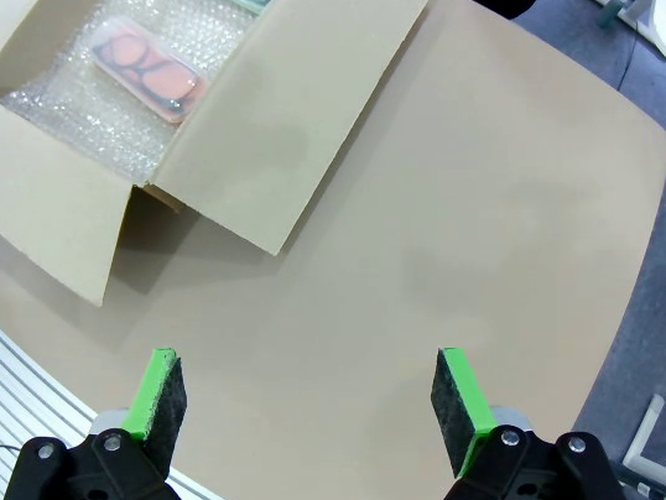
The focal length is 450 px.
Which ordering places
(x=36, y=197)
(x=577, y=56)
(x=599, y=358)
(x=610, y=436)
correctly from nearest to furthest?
1. (x=36, y=197)
2. (x=599, y=358)
3. (x=610, y=436)
4. (x=577, y=56)

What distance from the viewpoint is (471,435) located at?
0.111 meters

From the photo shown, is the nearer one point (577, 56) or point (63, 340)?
point (63, 340)

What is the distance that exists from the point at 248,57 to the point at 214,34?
0.455ft

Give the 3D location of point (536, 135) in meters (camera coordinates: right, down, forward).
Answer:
(0.215, -0.121, 0.432)

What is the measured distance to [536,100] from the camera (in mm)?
438

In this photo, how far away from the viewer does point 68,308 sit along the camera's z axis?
40.6 cm

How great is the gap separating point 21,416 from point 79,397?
0.092 m

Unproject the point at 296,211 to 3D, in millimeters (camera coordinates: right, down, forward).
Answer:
(-32, -34, 392)

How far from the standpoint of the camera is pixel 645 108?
4.497 feet

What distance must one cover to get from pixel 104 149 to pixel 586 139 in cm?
51.6

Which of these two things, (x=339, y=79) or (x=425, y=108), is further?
(x=425, y=108)

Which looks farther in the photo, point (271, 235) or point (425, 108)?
point (425, 108)

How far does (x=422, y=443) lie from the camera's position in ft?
1.273

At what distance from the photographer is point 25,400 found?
1.285ft

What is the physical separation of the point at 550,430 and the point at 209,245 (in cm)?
38.2

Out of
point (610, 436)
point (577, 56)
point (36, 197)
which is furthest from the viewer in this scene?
point (577, 56)

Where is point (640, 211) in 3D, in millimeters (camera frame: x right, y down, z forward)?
(346, -44, 421)

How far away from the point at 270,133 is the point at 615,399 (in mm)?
1375

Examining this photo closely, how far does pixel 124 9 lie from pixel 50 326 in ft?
1.229

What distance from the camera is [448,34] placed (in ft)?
1.471

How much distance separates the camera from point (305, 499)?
1.247ft

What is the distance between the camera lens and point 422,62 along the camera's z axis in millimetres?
443
